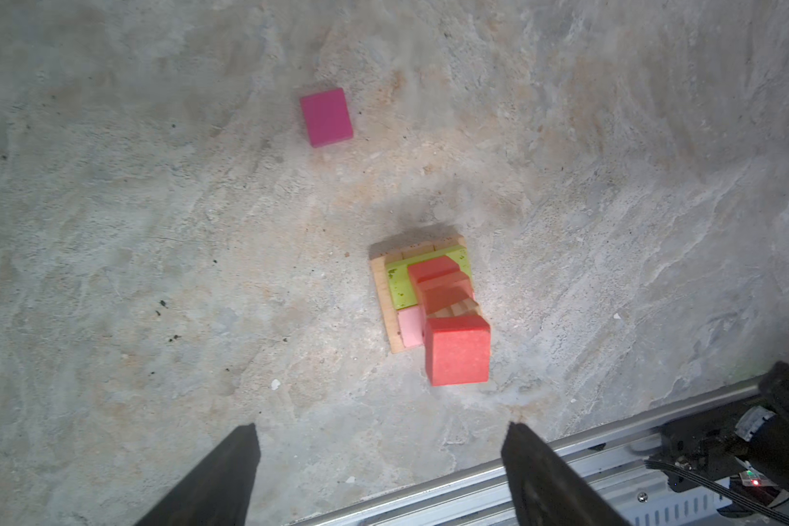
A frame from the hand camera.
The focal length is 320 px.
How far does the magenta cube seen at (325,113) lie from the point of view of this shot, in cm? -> ~21.9 cm
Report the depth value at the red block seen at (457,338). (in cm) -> ~16.2 cm
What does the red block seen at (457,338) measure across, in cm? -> ~3.3 cm
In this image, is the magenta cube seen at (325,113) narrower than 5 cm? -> yep
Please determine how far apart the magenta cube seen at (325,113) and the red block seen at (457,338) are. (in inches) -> ~6.3 in
